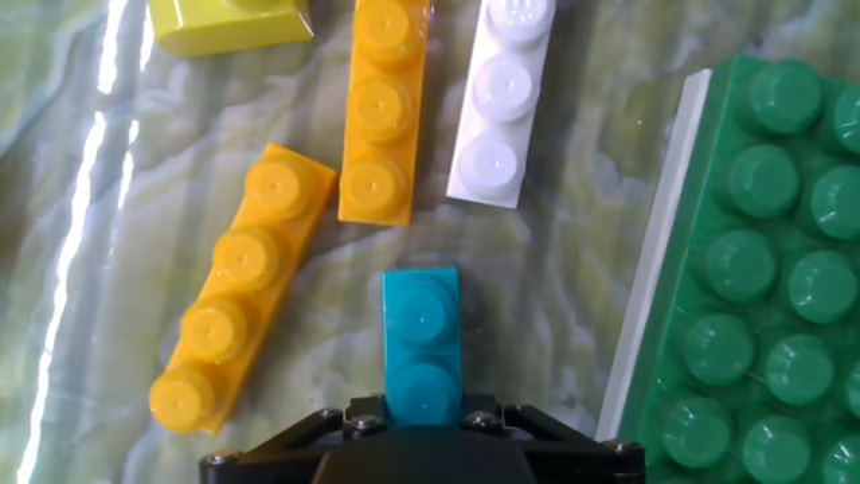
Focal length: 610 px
### Scanning sideways across the image, starting from which edge, left or right, would the yellow-orange bar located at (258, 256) turn up sooner?
left

### The yellow-orange bar sits toward which compass direction, west or east, if this photo was taken with the camera level and looking south?
east

